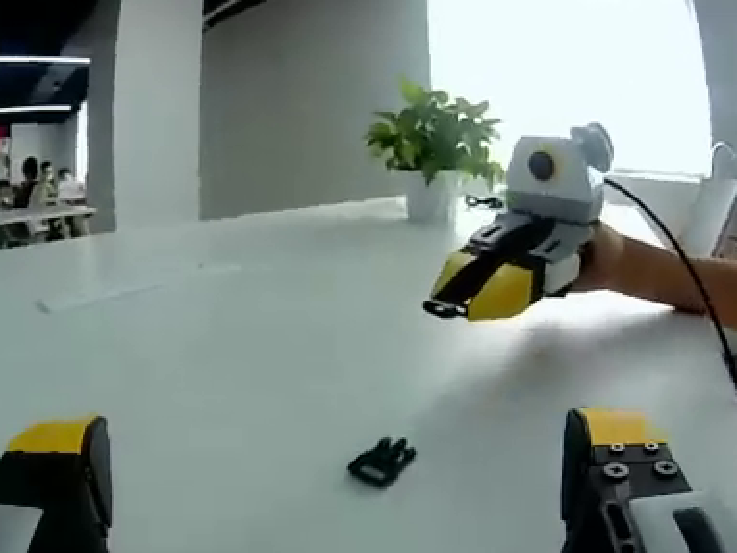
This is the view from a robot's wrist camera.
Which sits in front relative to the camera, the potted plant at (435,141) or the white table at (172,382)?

white table

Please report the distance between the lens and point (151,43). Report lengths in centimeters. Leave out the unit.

234.1

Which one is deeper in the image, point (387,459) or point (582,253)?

point (582,253)

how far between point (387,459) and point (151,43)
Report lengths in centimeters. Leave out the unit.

323.5

